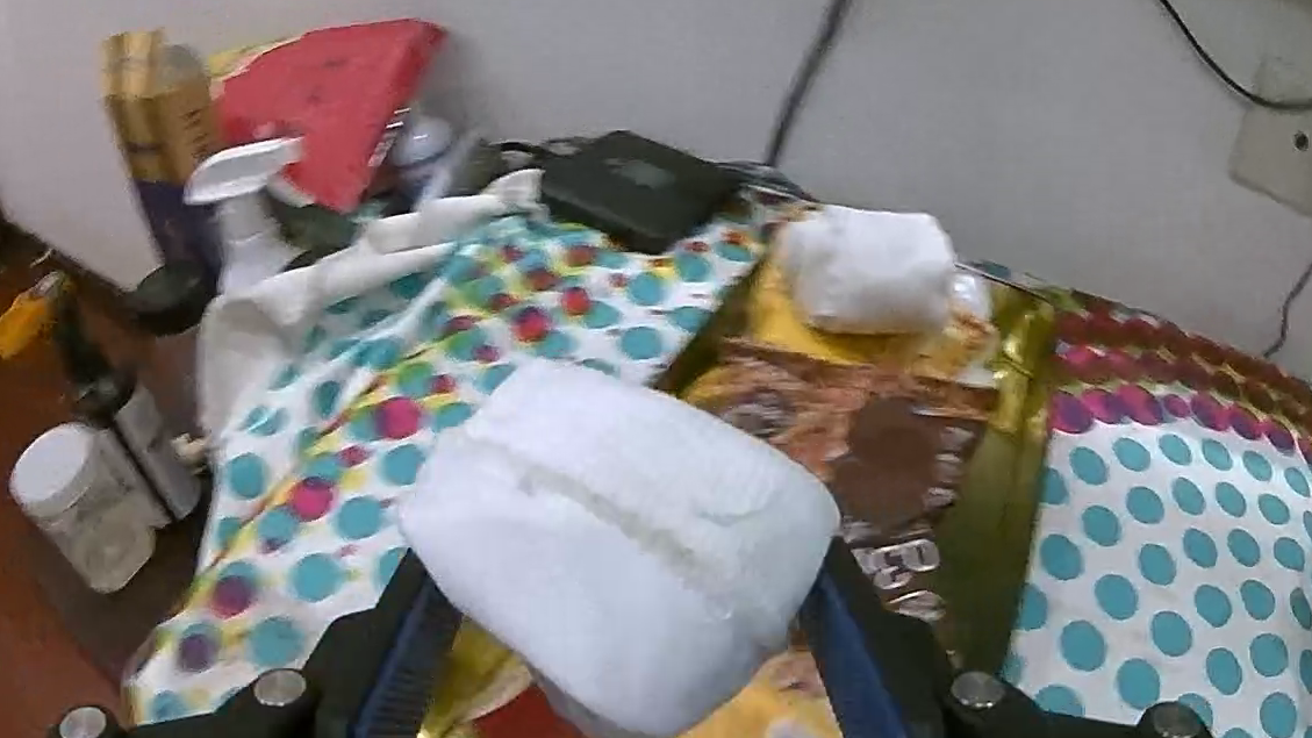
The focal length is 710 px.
Q: Depth reading at the white jar at (100, 520) in millimeters? Roughly is fine.
A: About 383 mm.
Q: closest to cam between the white towel at (855, 269) and the spray bottle at (106, 394)?
A: Looks like the white towel.
Q: Measured side to side, is the white towel at (855, 269) larger than 100 mm? Write 1 for yes and 0 for no.
A: 0
